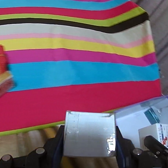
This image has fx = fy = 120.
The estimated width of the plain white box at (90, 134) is 4.1 centimeters.
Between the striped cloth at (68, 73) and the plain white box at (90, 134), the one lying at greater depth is the striped cloth.
